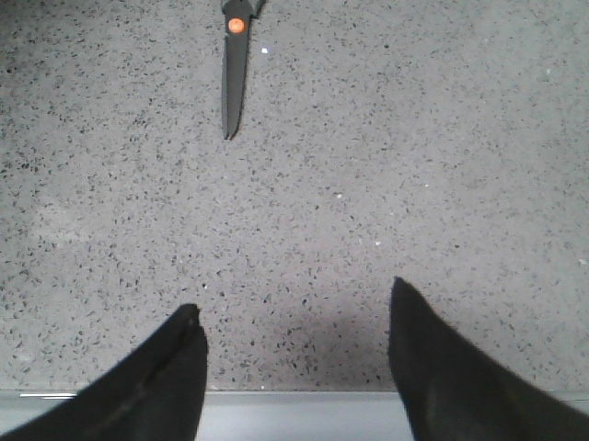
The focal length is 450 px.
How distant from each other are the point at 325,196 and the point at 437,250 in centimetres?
6.9

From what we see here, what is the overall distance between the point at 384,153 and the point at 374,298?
0.088 meters

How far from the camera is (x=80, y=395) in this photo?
2.95 inches

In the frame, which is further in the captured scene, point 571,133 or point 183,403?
point 571,133

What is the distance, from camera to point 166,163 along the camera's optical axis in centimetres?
25.3

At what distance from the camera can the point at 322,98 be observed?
284 mm

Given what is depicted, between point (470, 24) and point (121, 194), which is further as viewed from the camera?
point (470, 24)

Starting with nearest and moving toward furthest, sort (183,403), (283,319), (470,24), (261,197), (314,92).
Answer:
(183,403), (283,319), (261,197), (314,92), (470,24)

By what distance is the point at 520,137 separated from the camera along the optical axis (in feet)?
0.947

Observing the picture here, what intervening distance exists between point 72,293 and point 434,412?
0.614 feet

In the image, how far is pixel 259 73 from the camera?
0.938ft

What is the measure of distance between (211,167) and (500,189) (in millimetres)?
170

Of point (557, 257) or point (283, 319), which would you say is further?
point (557, 257)

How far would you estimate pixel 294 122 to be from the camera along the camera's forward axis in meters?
0.274

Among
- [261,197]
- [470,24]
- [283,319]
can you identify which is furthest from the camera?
[470,24]

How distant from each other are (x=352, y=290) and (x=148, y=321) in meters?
0.102

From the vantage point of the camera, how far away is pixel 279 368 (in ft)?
0.710

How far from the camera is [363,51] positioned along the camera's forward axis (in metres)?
0.303

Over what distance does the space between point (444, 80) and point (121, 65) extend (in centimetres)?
20.5

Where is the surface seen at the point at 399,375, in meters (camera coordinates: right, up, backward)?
(0.026, -0.040, -0.109)

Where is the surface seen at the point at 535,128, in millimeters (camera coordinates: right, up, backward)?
(156, 53, -293)

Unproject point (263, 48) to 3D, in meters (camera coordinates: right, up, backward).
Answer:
(-0.018, 0.105, -0.295)

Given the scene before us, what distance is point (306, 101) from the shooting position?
28.2cm
